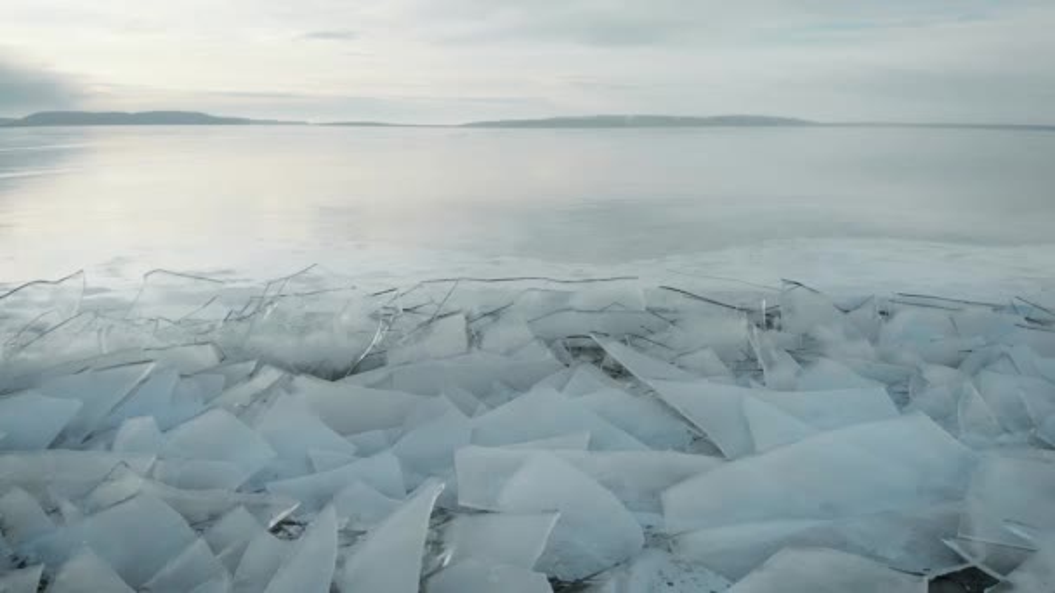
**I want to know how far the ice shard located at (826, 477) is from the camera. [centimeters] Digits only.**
405.9

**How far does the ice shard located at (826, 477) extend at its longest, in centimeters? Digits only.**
120.0

